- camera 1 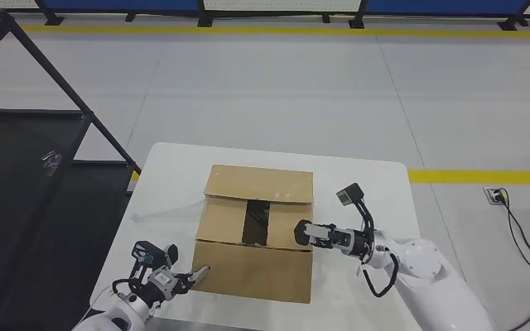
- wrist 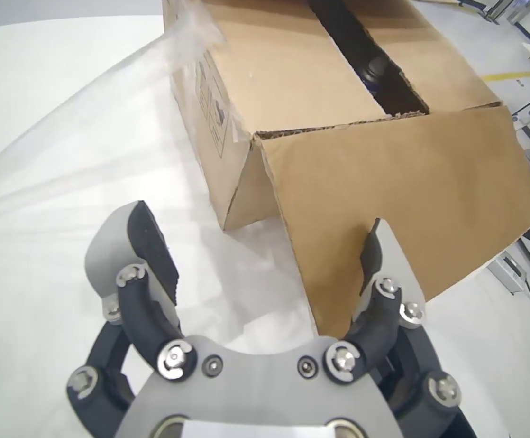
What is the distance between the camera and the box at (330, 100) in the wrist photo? 5.8 inches.
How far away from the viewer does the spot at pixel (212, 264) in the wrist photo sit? 9.7 inches.
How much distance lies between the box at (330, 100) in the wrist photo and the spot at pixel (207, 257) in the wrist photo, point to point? 7.5 inches.
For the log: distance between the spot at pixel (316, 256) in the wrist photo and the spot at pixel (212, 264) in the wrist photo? 5.9 inches.
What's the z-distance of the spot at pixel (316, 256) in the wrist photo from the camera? 4.9 inches.
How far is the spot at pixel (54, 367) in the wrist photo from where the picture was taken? 7.1 inches.
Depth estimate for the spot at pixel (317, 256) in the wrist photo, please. 4.9 inches.
